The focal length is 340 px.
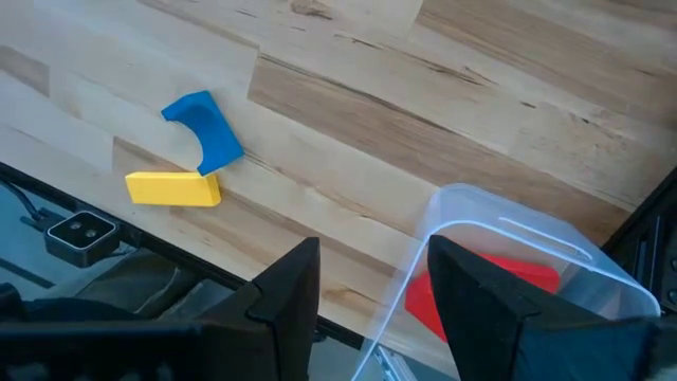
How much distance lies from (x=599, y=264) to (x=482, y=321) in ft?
0.57

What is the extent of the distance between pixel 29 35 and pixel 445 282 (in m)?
0.41

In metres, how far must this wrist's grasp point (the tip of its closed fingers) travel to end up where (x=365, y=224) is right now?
0.19

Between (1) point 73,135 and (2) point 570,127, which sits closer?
(2) point 570,127

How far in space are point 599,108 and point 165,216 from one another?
385 mm

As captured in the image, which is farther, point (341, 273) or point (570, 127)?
point (341, 273)

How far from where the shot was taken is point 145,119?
0.31 meters

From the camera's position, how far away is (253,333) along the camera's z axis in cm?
4.9

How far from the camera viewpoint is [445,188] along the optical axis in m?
0.28

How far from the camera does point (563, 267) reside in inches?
10.79

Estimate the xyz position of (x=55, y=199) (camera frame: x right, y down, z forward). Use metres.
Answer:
(-0.317, 0.009, 0.372)

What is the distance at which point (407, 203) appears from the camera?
0.29m

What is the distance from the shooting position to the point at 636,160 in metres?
0.24

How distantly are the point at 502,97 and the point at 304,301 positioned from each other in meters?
0.22

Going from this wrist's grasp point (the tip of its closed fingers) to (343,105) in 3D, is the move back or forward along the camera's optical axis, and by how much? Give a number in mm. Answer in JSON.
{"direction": "forward", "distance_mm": 159}

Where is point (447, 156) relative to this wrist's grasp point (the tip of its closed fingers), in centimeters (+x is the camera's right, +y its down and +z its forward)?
(7.0, -4.6, 15.6)

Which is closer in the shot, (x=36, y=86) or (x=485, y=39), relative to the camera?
(x=485, y=39)

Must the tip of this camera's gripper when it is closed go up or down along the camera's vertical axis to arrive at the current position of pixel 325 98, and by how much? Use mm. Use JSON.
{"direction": "up", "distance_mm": 91}

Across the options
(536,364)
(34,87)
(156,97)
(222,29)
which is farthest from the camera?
(34,87)

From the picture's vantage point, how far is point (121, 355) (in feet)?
0.12

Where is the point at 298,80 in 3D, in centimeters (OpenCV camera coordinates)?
(-3.5, -8.7, 26.8)

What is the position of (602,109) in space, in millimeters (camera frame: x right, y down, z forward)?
(175, -56, 229)

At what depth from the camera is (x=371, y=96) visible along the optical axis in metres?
0.26

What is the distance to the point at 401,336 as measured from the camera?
0.34 m

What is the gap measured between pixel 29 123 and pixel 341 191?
1.075 ft

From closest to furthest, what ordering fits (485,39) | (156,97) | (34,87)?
1. (485,39)
2. (156,97)
3. (34,87)

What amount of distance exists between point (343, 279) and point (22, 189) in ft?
1.23
